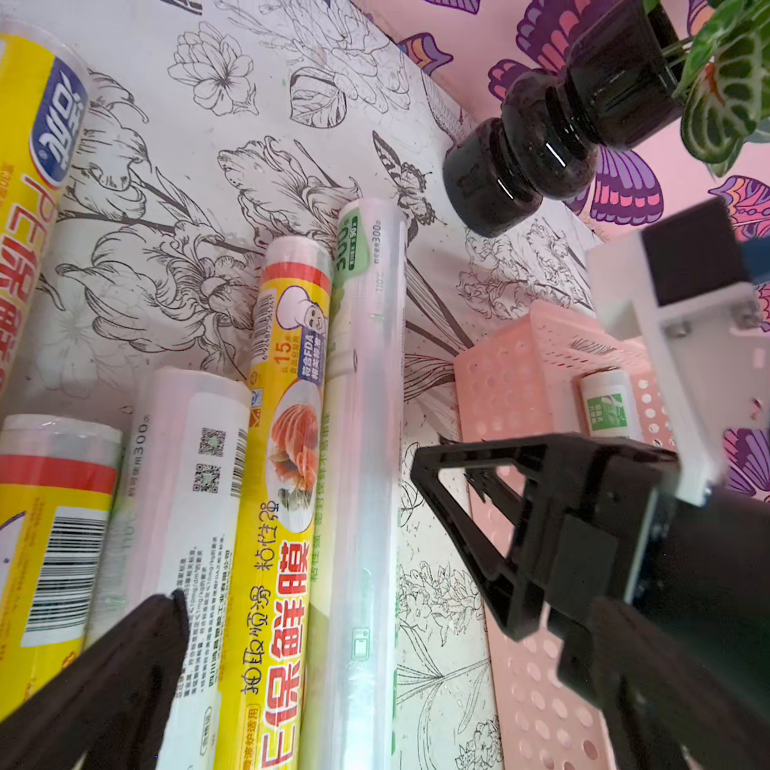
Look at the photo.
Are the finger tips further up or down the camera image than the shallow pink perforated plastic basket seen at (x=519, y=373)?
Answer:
down
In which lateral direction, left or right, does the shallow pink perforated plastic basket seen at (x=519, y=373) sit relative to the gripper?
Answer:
right
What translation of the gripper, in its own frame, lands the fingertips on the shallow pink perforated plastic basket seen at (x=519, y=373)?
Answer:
8.9 cm to the right; 4.2 cm down; 20.2 cm forward
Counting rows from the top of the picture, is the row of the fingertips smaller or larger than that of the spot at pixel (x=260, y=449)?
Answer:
larger
